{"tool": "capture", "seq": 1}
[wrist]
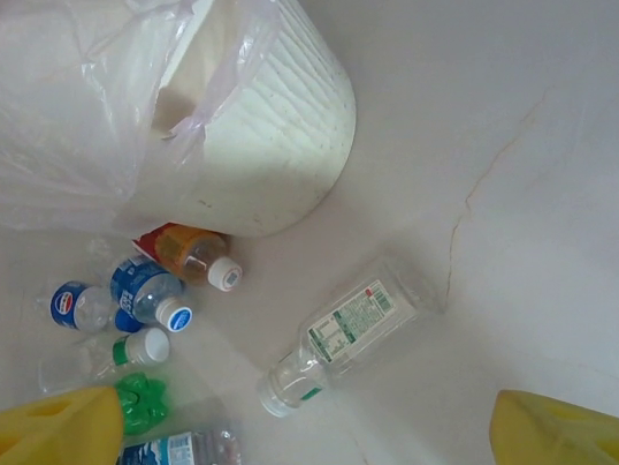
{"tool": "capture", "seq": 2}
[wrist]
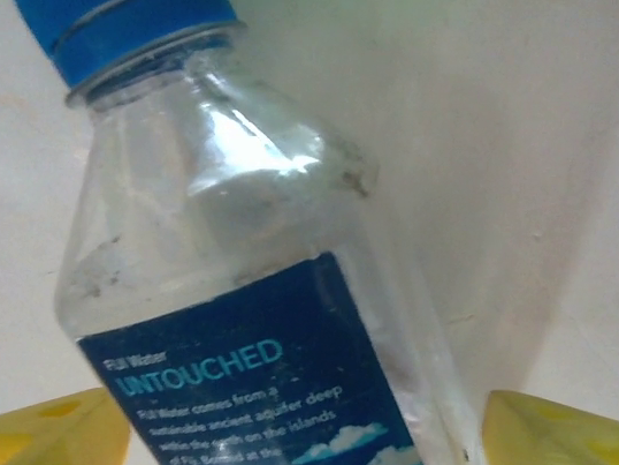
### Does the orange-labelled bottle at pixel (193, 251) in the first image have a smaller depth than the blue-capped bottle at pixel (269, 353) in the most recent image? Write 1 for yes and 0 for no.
0

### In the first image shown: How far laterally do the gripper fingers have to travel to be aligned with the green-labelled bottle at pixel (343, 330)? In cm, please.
2.8 centimetres right

